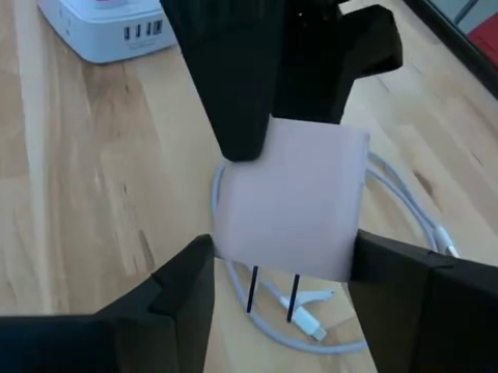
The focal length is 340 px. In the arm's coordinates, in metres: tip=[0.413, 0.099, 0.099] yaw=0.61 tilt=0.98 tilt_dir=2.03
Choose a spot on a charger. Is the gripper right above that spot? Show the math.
Charger: at (292, 197)
Spot straight below the gripper: (269, 245)
Error right in the picture ≈ 0.002 m
Error up in the picture ≈ 0.006 m
Picture right, in the arm's axes = (cos(yaw), sin(yaw)) = (cos(0.61), sin(0.61)) = (0.820, 0.573)
Picture up, in the arm's axes = (-sin(yaw), cos(yaw)) = (-0.573, 0.820)
Move = error right × picture right + error up × picture up = 0.002 × (0.820, 0.573) + 0.006 × (-0.573, 0.820) = (-0.002, 0.006) m
New position = tip + move = (0.413, 0.099) + (-0.002, 0.006) = (0.411, 0.105) m
Distance to move = √((-0.002)² + 0.006²) = 0.006 m
Lined up (within 0.02 m)? 0.006 < 0.02, so yes
